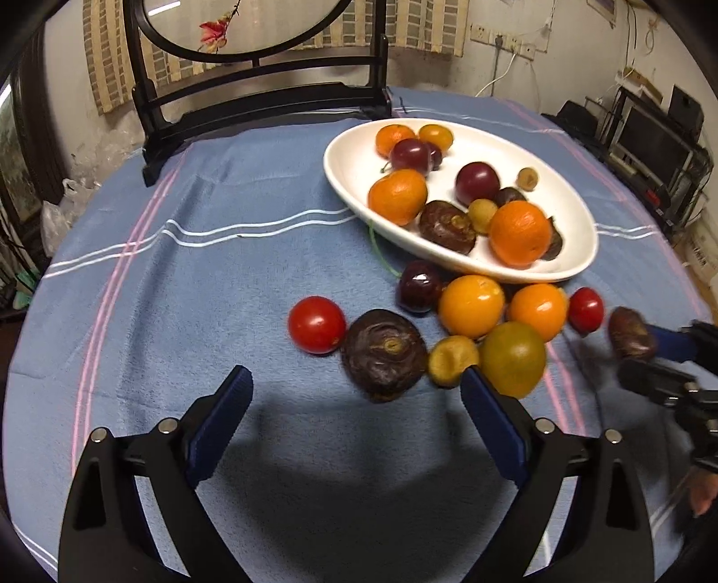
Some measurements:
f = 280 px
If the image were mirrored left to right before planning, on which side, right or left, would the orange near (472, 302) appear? left
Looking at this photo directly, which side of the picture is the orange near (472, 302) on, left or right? right
